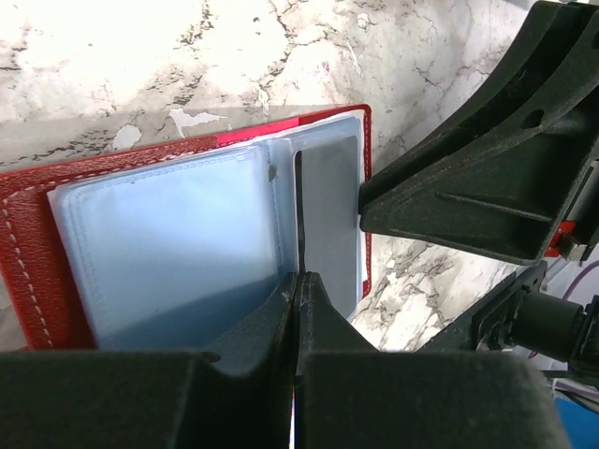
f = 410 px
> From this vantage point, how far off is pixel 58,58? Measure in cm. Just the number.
10.8
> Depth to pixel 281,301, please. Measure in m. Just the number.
0.109
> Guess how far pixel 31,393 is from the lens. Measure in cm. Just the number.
3.2
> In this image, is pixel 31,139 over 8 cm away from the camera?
Yes
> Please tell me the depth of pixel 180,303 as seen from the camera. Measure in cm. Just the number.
12.0
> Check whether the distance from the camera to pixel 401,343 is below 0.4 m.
Yes
